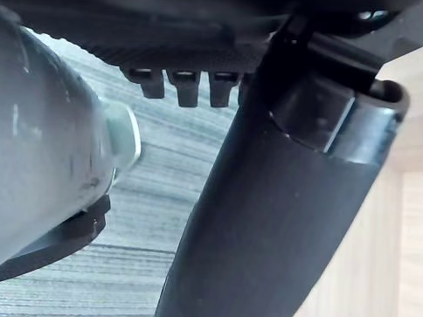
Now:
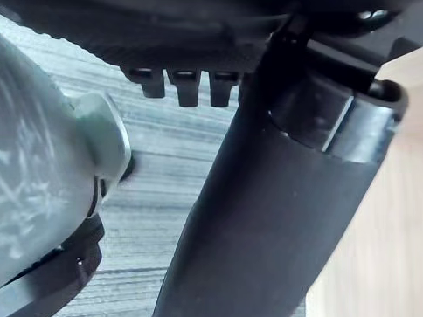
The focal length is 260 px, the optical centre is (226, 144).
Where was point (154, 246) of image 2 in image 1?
[145, 229]
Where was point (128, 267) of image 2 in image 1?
[119, 244]
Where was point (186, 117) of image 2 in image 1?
[190, 118]
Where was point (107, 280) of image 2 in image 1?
[99, 253]
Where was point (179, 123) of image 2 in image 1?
[182, 123]
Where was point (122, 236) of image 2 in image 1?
[118, 215]
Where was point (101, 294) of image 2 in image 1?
[92, 265]
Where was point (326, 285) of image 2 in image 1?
hidden
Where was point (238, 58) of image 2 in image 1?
on the gripper
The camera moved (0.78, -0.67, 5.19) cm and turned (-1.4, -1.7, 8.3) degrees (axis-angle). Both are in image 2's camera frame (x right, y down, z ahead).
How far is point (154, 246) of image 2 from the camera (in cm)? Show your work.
Match in image 1: (145, 229)
Lens distortion: small
Corrected for the turn = (145, 229) rotated by (1.4, 1.7, -8.3) degrees = (166, 231)
Disparity in y = 231 - 246 = -15 px
Pixels from centre = 231 - 144 = 87 px
Depth = (focal length × move down - pixels from centre × move ahead) / disparity = (260 × (-0.67) - 87 × 5.19) / (-15) = (-174.2 - 451.53) / (-15) = -625.73 / (-15) = 41.7 cm
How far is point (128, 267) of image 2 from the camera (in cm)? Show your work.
Match in image 1: (119, 244)
Lens distortion: small
Corrected for the turn = (119, 244) rotated by (1.4, 1.7, -8.3) degrees = (144, 249)
Disparity in y = 249 - 267 = -18 px
Pixels from centre = 249 - 144 = 105 px
Depth = (focal length × move down - pixels from centre × move ahead) / disparity = (260 × (-0.67) - 105 × 5.19) / (-18) = (-174.2 - 544.95) / (-18) = -719.15 / (-18) = 40.0 cm
